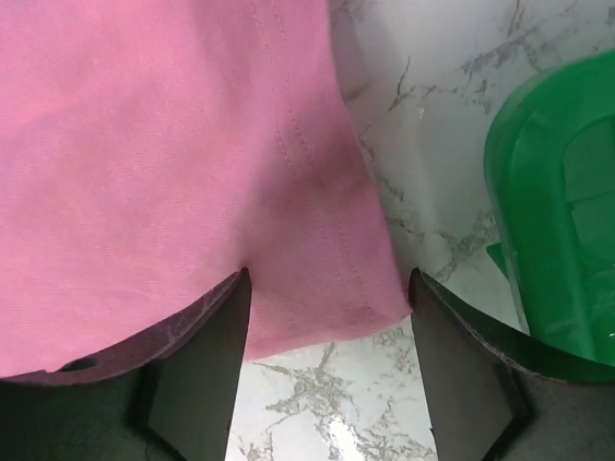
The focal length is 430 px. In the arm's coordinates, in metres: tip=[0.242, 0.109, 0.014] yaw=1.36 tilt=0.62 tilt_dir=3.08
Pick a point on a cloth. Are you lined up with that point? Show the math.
Cloth: at (173, 149)
Going straight down, the gripper lands at: (329, 281)
Error right in the picture ~ -0.053 m
Error up in the picture ~ 0.047 m
Picture right, in the arm's axes = (cos(yaw), sin(yaw)) = (cos(1.36), sin(1.36)) = (0.209, 0.978)
Picture up, in the arm's axes = (-sin(yaw), cos(yaw)) = (-0.978, 0.209)
Move = error right * picture right + error up * picture up = -0.053 * (0.209, 0.978) + 0.047 * (-0.978, 0.209) = (-0.057, -0.042) m
Target = tip + move = (0.242, 0.109) + (-0.057, -0.042) = (0.185, 0.067) m
Distance to move = sqrt((-0.057)**2 + (-0.042)**2) = 0.071 m
Lined up (within 0.02 m)? 0.071 >= 0.02, so no
